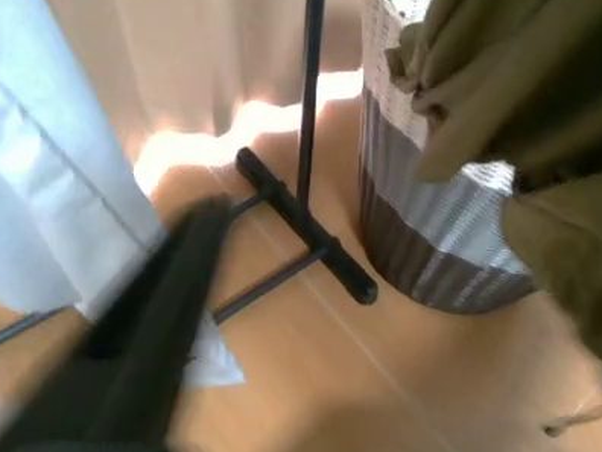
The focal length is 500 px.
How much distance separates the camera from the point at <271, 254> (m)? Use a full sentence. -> From the viewpoint of this photo, the point at <271, 254> is 0.905 meters away.
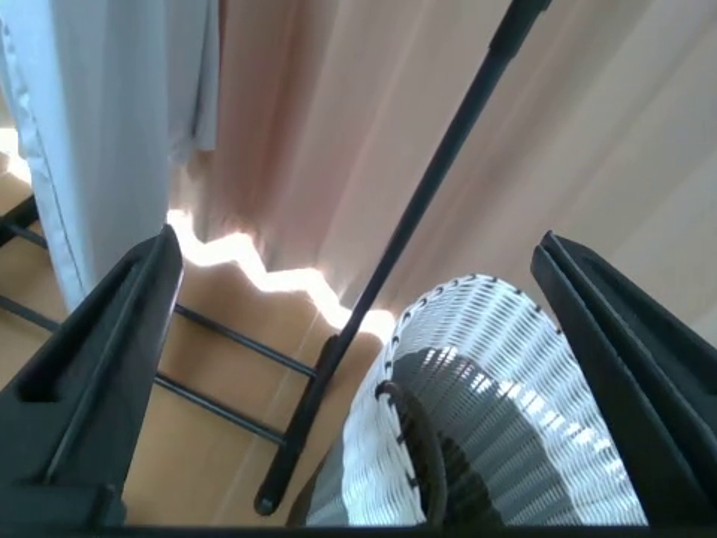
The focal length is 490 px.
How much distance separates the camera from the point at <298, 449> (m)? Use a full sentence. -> From the viewpoint of this photo, the point at <298, 449> is 0.856 meters away.
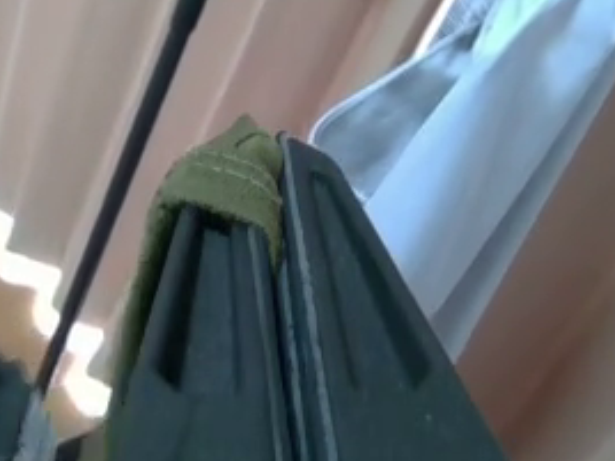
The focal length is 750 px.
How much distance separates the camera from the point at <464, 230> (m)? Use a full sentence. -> From the viewpoint of this photo, the point at <464, 230> is 0.411 meters away.
